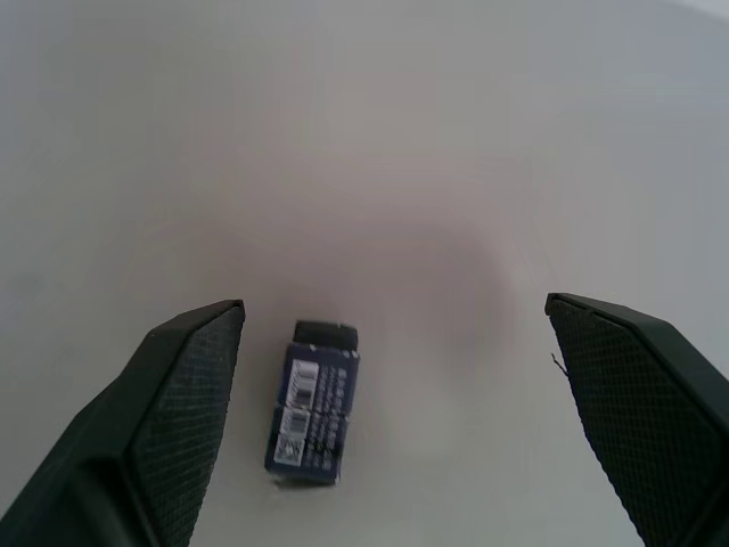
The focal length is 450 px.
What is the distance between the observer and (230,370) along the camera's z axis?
9.2 cm

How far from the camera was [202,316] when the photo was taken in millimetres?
82

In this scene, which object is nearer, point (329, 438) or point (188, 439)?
point (188, 439)

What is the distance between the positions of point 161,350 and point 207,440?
2.0 centimetres

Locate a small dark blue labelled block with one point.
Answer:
[313, 406]

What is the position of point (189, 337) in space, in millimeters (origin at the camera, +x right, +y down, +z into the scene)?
(-27, 10, 73)

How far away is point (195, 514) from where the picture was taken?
2.87 inches

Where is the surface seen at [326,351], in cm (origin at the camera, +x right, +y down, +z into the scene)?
(-0.7, 1.6, 9.4)

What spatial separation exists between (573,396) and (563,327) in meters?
0.014

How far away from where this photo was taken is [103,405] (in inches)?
2.39

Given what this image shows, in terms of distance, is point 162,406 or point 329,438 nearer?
point 162,406

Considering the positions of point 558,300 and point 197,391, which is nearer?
point 197,391

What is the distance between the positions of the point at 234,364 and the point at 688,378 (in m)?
0.077

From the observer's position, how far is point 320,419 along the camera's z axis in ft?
0.303

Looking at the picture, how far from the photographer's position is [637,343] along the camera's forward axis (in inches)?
2.78

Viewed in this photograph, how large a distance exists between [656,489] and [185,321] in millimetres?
79

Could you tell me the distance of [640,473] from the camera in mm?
69

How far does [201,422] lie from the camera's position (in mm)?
75
